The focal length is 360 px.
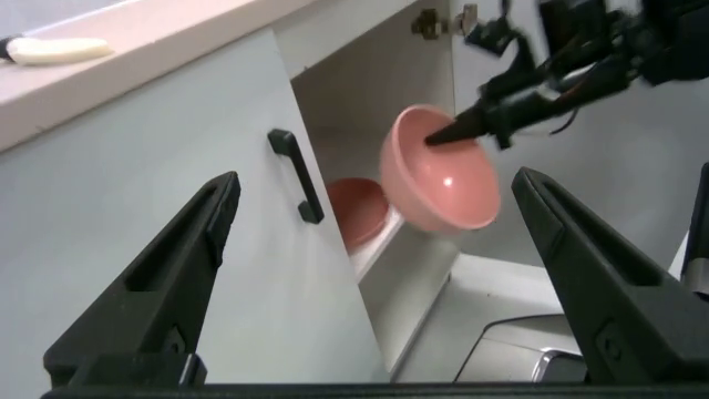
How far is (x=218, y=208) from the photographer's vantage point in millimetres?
111

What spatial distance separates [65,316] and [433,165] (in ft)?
1.361

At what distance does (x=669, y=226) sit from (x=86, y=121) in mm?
859

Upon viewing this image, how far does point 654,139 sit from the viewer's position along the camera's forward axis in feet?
1.892

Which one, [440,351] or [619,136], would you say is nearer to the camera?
[619,136]

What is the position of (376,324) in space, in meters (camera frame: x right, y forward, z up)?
(0.050, 0.777, -0.254)

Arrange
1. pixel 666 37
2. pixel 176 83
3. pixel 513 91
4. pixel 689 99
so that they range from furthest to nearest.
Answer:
pixel 689 99 > pixel 513 91 > pixel 666 37 > pixel 176 83

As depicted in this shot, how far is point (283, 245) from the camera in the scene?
359 millimetres

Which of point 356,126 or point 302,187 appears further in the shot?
point 356,126

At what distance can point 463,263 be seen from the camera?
100.9 cm

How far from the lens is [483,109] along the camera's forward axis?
0.423 m

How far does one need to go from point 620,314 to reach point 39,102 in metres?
0.250

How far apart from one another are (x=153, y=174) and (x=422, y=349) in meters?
0.761

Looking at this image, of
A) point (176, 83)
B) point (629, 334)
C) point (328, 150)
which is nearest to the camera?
point (629, 334)

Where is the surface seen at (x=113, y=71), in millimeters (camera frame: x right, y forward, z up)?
(-135, 203, 75)

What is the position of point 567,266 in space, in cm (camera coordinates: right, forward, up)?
(6.2, 10.4, -1.8)

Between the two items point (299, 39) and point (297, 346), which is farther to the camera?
point (297, 346)

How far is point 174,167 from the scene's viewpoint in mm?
253

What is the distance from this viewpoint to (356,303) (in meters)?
0.502

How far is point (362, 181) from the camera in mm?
660

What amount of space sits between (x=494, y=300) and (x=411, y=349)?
0.247 meters

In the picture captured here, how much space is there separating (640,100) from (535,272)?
0.523 meters

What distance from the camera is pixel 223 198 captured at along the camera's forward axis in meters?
0.114
